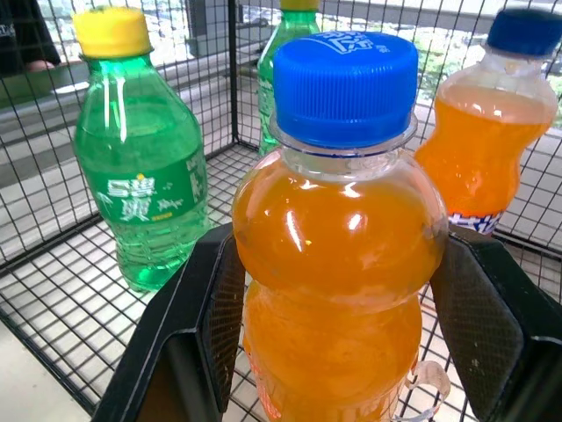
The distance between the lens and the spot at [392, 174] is 7 centimetres.
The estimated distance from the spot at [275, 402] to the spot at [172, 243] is 11 centimetres.
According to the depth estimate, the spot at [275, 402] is 11 centimetres from the camera.
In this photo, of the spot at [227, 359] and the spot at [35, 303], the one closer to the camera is the spot at [227, 359].
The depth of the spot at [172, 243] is 20 centimetres.
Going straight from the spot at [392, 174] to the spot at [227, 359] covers 5 centimetres.
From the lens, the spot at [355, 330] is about 8 centimetres away.
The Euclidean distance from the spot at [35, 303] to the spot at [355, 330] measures 23 centimetres.
